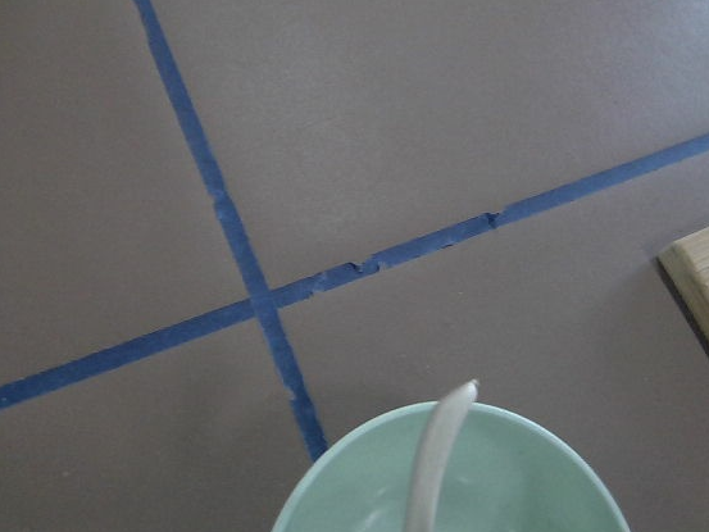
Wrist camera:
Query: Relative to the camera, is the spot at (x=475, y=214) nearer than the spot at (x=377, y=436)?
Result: no
